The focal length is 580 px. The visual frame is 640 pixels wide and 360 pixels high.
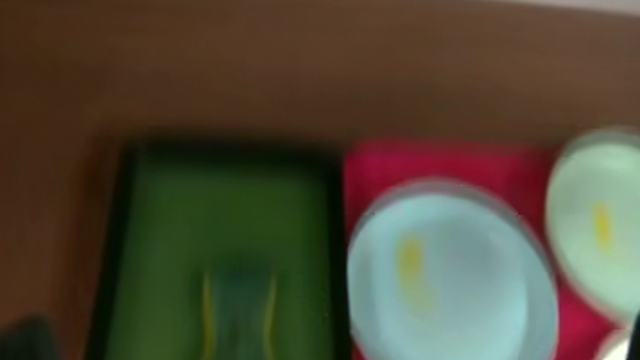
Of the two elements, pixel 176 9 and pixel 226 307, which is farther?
pixel 176 9

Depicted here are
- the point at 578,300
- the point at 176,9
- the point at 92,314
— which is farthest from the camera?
the point at 176,9

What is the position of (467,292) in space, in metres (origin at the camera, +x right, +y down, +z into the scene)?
(0.129, 0.098, 0.510)

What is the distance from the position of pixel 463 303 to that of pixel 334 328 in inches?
4.58

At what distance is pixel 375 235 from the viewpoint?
0.518 metres

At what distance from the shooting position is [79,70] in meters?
0.567

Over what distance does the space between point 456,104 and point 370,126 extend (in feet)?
0.346

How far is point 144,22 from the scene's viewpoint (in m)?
0.610

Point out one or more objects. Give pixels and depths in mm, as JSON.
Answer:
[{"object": "blue plate", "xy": [450, 296], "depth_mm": 506}]

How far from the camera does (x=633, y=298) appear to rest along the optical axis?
53.0 centimetres

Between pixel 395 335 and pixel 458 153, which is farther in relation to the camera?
pixel 458 153

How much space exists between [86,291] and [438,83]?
1.319 ft

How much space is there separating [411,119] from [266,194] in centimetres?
17.9

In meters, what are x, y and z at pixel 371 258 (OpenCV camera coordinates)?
(0.046, 0.068, 0.510)

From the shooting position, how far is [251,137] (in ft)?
1.841

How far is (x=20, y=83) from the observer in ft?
1.802

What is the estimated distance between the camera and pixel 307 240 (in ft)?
1.672

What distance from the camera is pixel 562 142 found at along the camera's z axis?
620mm
